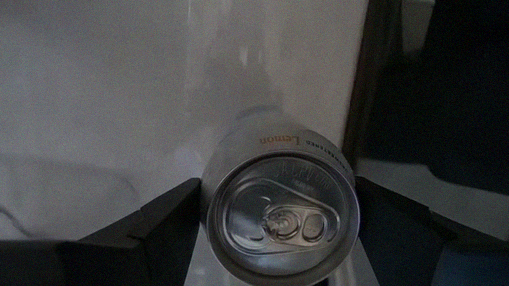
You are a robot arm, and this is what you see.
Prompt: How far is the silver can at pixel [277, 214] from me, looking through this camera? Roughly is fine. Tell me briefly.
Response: About 0.09 m.

